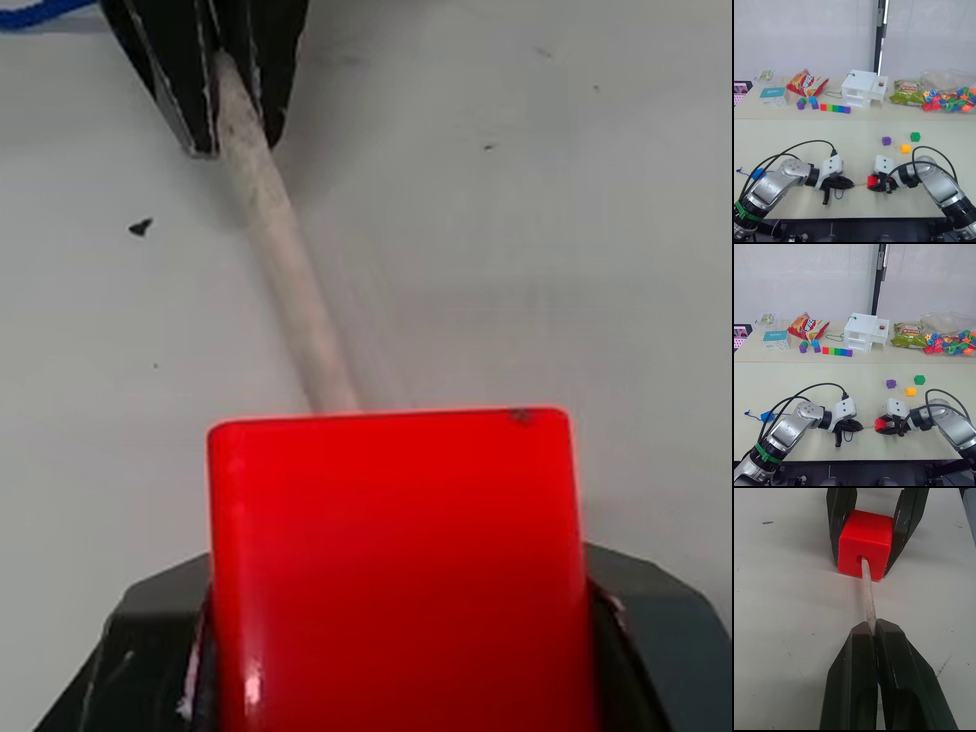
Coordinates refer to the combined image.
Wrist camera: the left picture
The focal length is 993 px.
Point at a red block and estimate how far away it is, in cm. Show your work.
Position in the image: (402, 604)
Endpoints: (216, 612), (584, 593)
Size in pixels = √((584 - 216)² + (612 - 593)²) = 368 px
Real size ≈ 2.8 cm
Depth = focal length × real size / size in pixels = 993 × 2.8 / 368 = 7.6 cm
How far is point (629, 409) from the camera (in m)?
0.103
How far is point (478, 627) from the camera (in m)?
0.075
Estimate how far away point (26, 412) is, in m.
0.109
